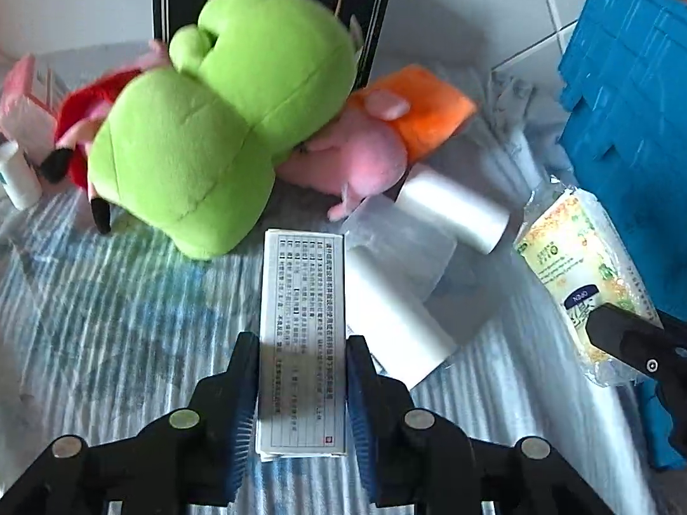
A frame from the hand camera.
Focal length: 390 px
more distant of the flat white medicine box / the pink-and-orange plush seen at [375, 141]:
pink-and-orange plush
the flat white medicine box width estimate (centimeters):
2.5
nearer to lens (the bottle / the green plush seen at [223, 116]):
green plush
